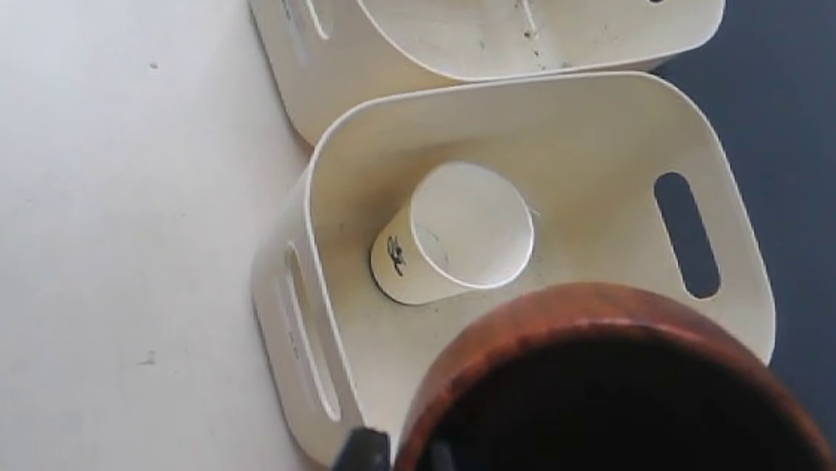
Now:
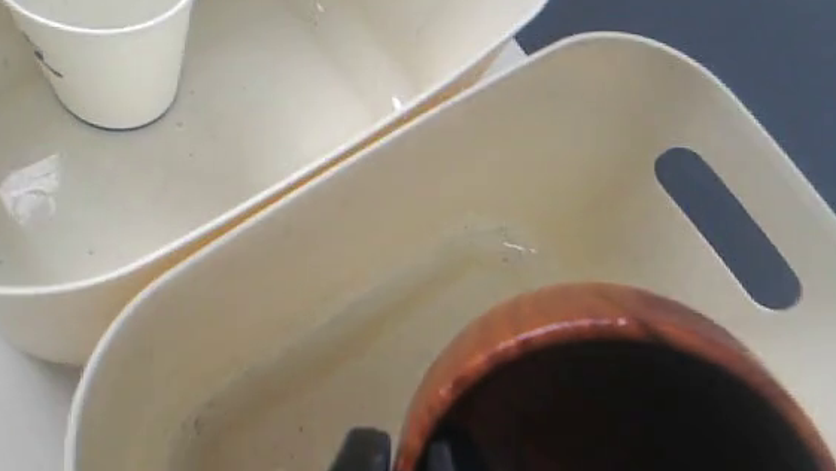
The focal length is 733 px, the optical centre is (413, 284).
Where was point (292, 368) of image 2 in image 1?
out of view
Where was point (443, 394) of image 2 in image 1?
moved
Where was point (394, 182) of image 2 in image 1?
hidden
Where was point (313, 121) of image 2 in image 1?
hidden
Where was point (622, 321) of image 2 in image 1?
moved
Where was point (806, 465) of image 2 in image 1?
on the gripper
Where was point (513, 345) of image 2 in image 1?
moved
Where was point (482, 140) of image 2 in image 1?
hidden
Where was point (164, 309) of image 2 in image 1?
out of view
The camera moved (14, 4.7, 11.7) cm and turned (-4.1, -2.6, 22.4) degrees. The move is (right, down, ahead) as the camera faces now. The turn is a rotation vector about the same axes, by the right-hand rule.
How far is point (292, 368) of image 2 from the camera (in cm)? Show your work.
Same point in image 1: out of view, so can't triangulate
Estimated depth ≈ 31.8 cm
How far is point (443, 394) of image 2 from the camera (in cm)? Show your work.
Same point in image 1: it moved, so can't triangulate
Estimated depth ≈ 10.6 cm
